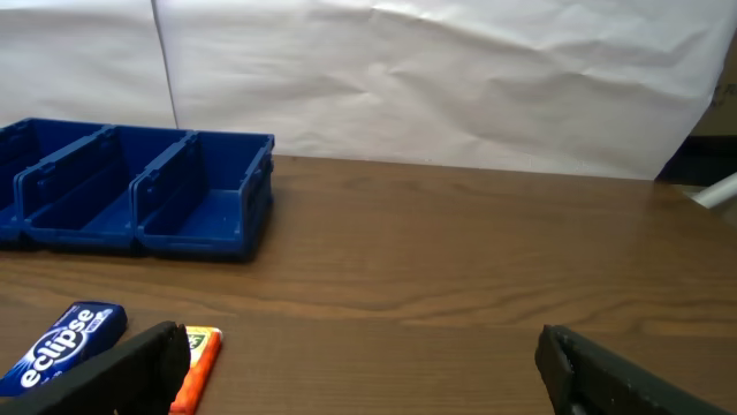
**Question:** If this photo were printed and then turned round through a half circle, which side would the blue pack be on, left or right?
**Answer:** right

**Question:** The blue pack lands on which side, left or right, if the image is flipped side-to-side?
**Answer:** right

